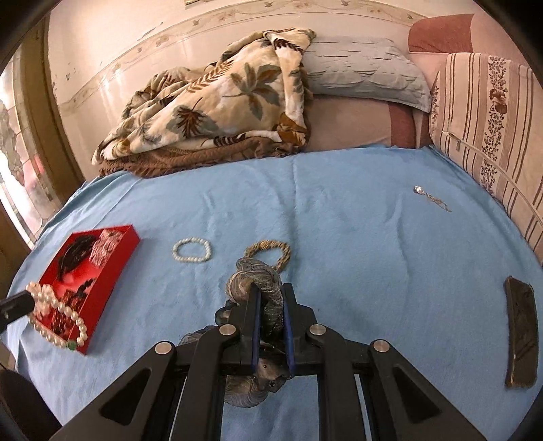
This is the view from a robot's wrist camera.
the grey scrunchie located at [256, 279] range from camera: 4.4 inches
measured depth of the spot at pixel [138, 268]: 10.9 inches
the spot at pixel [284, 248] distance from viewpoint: 10.4 inches
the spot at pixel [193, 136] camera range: 19.2 inches
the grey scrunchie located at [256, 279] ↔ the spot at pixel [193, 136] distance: 20.0 inches
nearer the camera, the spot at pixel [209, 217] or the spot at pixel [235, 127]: the spot at pixel [209, 217]
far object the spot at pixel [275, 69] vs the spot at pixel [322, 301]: the spot at pixel [275, 69]
